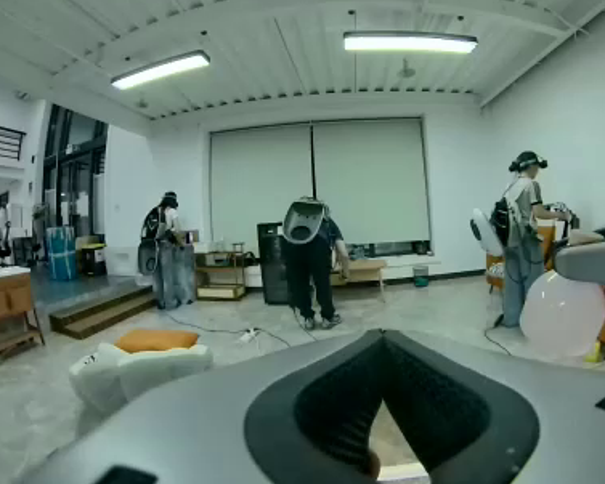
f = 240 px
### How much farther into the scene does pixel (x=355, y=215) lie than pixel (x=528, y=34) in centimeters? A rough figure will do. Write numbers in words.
Two hundred forty centimetres.

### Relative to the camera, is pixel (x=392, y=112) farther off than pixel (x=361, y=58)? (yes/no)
Yes.

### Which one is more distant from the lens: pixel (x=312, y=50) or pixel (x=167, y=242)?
Pixel (x=167, y=242).

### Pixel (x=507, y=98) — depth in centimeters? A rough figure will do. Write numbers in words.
Two hundred twenty-five centimetres.

